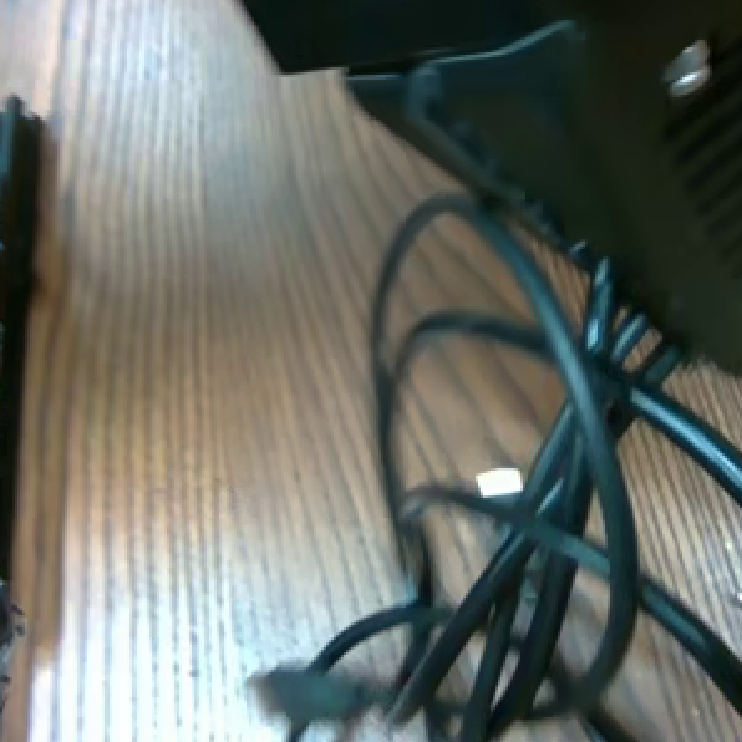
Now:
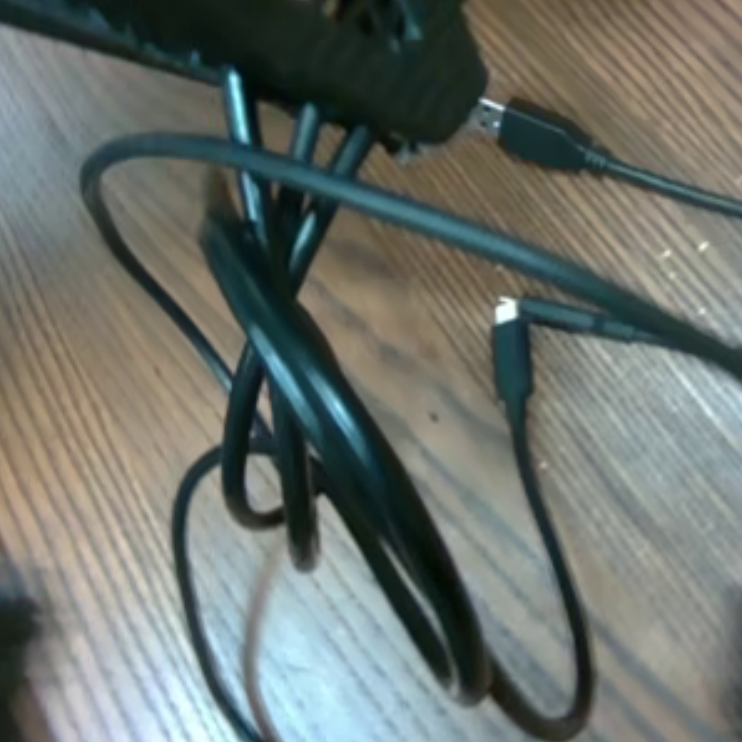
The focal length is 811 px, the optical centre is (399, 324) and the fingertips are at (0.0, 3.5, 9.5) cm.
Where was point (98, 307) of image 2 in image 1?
[262, 377]
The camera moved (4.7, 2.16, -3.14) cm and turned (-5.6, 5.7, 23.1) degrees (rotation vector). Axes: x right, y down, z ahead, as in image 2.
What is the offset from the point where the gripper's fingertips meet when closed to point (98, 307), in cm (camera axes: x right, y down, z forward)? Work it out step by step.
Same point in image 1: (262, 377)
Lens distortion: small
Corrected for the turn = (262, 377) rotated by (5.6, -5.7, -23.1) degrees = (197, 367)
Disparity in x = 197 - 98 = 99 px
Pixels from centre = 197 - 399 = -202 px
Depth = (focal length × move right - pixels from centre × move ahead) / disparity = (811 × 4.7 - (-202) × (-3.14)) / 99 = (3811.7 - 634.28) / 99 = 3177.42 / 99 = 32.1 cm
Right of the camera = (x - centre x) × depth / focal length = (98 - 399) × 32.1 / 811 = -11.9 cm
Down from the camera = (y - centre y) × depth / focal length = (307 - 324) × 32.1 / 811 = -0.7 cm
Offset = (right, down, depth) - fingertips = (-11.9, -0.7, 32.1) - (0.0, 3.5, 9.5) = (-11.9, -4.2, 22.6) cm
Would closing now pinch that exact spot? no
